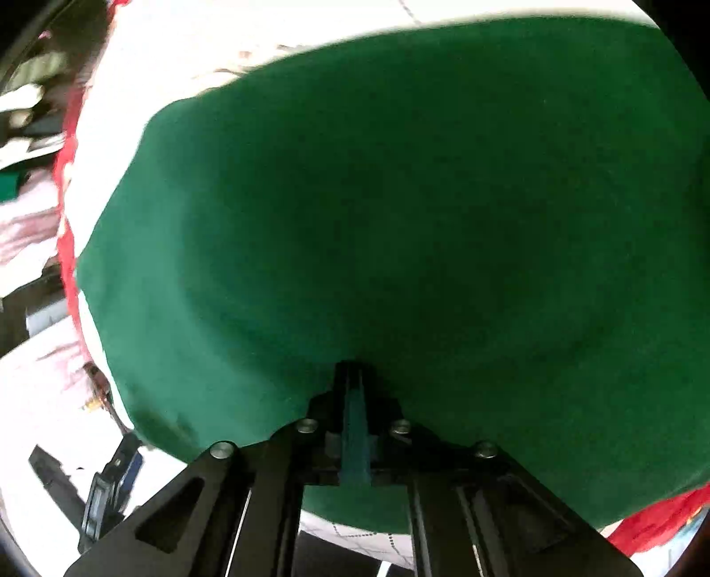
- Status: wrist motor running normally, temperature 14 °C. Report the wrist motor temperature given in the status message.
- The wrist motor temperature is 14 °C.
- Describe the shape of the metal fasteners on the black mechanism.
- The metal fasteners are round.
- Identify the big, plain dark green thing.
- a piece of green fabric
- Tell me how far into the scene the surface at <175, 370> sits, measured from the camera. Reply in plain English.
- About 5.8 inches from the camera.
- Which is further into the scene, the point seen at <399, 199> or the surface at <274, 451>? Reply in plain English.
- The point seen at <399, 199> is the farther one.
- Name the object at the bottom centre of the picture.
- a black gripper
